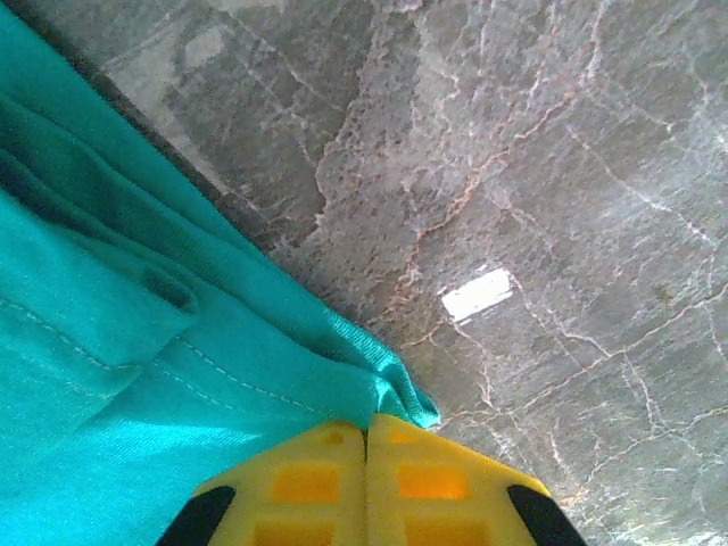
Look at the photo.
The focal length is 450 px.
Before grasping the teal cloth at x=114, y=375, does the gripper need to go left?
Yes.

